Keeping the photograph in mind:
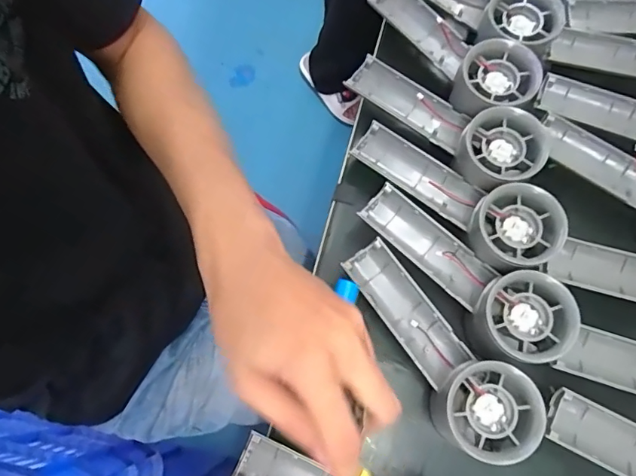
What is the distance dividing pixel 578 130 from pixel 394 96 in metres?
0.142

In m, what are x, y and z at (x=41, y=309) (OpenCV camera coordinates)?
(-0.216, 0.055, 0.365)

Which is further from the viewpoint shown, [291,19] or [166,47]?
[291,19]

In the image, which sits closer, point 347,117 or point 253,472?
point 253,472

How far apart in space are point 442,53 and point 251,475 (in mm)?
350

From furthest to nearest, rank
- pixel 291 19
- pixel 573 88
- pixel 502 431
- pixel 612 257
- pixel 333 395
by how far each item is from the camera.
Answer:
1. pixel 291 19
2. pixel 573 88
3. pixel 612 257
4. pixel 502 431
5. pixel 333 395

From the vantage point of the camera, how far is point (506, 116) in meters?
0.337

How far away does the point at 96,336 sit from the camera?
1.418ft

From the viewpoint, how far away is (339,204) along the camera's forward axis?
1.230 feet

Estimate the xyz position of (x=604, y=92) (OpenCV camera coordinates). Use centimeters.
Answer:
(22.2, -11.3, 36.3)

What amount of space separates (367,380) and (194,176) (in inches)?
6.51

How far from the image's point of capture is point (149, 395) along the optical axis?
0.482 m

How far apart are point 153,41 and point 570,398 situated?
1.277ft

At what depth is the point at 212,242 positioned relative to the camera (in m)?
0.273

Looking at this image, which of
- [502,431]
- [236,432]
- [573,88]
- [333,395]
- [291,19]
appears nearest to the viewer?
[333,395]

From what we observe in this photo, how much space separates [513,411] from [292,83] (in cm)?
137.8

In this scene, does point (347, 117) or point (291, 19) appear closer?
point (347, 117)

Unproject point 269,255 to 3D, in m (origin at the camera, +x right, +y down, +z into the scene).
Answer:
(-0.029, 0.010, 0.275)

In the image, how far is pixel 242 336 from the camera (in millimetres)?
243

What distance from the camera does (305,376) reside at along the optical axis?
0.228m

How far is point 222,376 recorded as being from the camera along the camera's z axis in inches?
18.99

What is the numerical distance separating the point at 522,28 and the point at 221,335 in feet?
1.047

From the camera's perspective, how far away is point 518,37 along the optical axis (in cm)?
35.6
